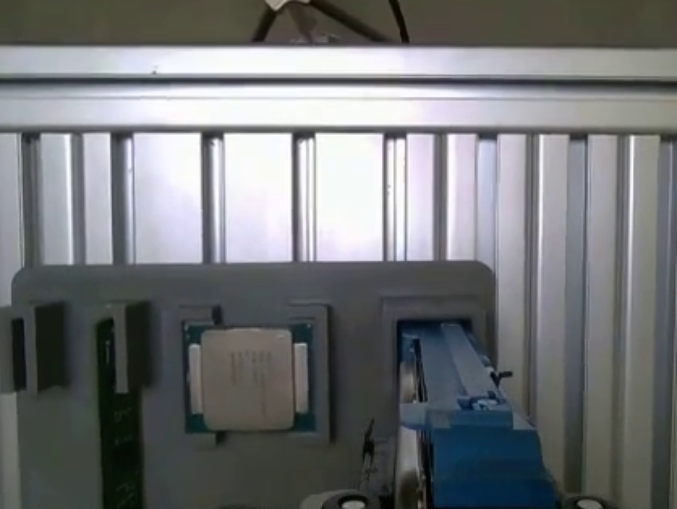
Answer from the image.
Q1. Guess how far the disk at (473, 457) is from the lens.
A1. ~10.5 centimeters

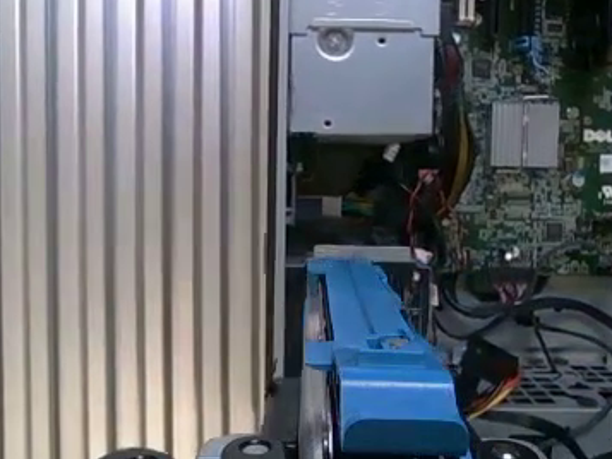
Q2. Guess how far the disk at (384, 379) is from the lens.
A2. ~10.1 centimeters

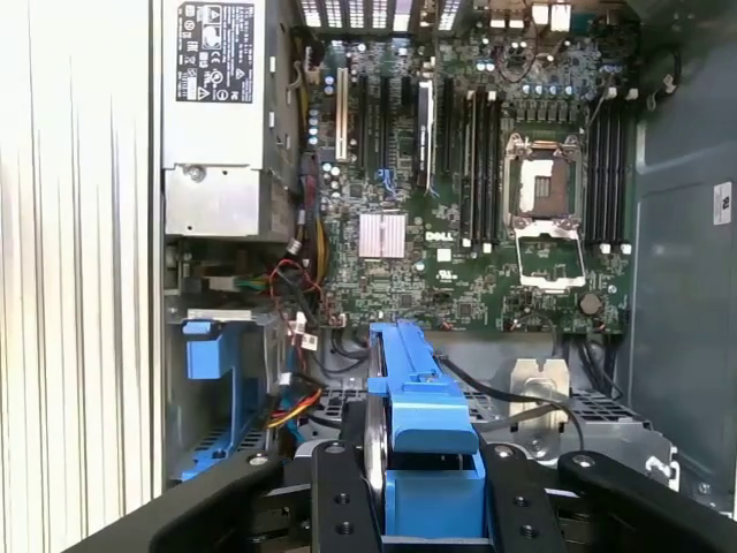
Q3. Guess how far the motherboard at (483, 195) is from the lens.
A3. ~43.8 centimeters

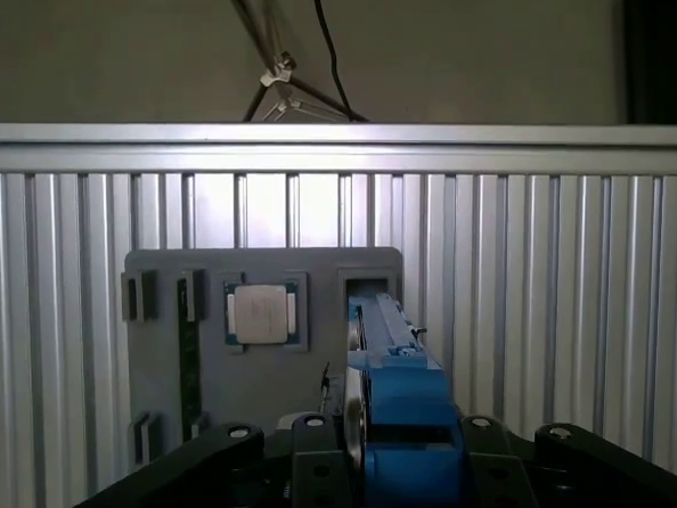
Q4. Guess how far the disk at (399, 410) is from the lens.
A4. ~10.4 centimeters

